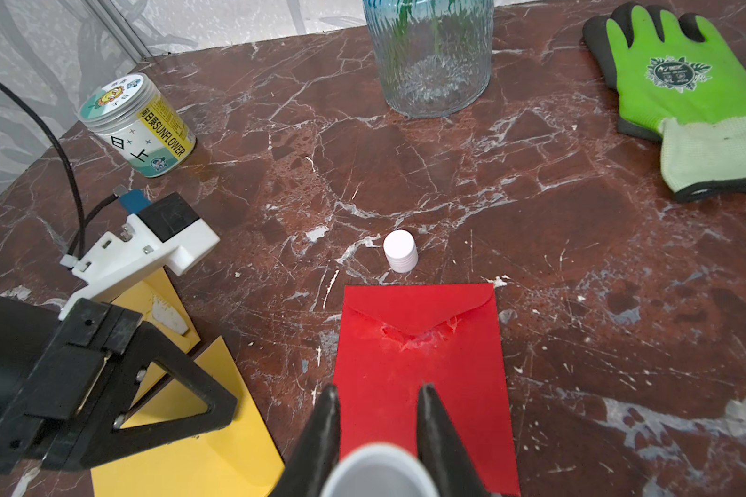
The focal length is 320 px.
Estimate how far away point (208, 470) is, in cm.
20.1
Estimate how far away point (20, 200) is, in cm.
45.1
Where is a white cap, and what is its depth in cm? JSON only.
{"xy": [400, 251], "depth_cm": 23.5}
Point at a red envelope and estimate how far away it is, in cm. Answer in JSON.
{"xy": [419, 335], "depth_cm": 21.4}
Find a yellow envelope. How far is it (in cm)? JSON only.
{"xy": [222, 463], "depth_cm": 20.1}
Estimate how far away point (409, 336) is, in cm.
21.5
